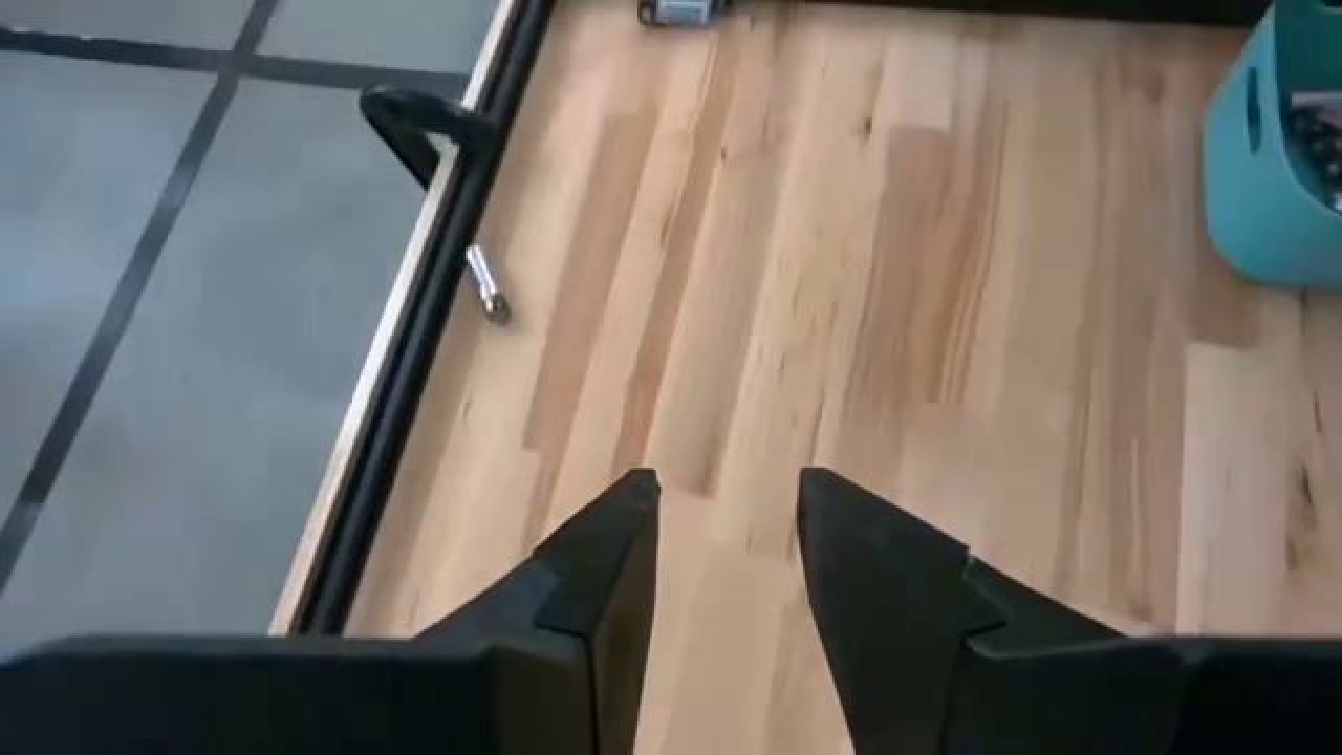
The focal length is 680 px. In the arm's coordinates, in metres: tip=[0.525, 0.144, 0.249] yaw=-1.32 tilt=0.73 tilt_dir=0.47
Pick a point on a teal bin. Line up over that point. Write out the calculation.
Teal bin: pixel (1273, 223)
Where the gripper would land: (792, 593)
Gap right in the image: about 0.230 m
Gap up in the image: about 0.157 m
Image right, in the arm's axes = (cos(yaw), sin(yaw)) = (cos(-1.32), sin(-1.32)) = (0.248, -0.969)
Image up, in the arm's axes = (-sin(yaw), cos(yaw)) = (0.969, 0.248)
Move = gap right * image right + gap up * image up = 0.230 * (0.248, -0.969) + 0.157 * (0.969, 0.248) = (0.209, -0.184) m
New position = tip + move = (0.525, 0.144) + (0.209, -0.184) = (0.734, -0.040) m
Distance to move = sqrt(0.209^2 + (-0.184)^2) = 0.278 m
Lined up before moving (within 0.02 m)? 0.278 >= 0.02, so no
